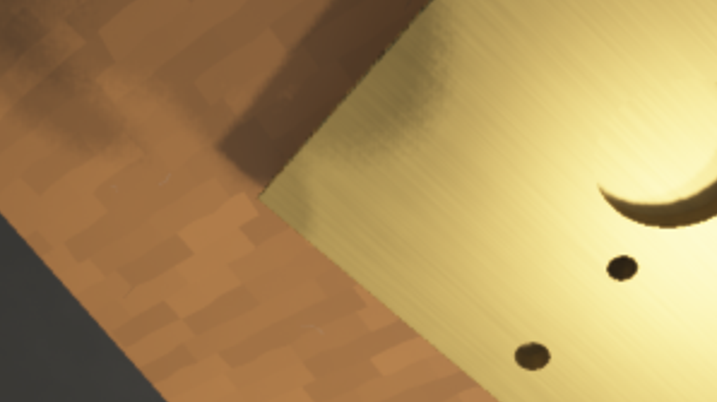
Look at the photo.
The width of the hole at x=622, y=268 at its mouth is 0.008 meters.
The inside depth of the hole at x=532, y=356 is 0.007 meters.
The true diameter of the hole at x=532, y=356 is 0.010 meters.
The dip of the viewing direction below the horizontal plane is 64°.
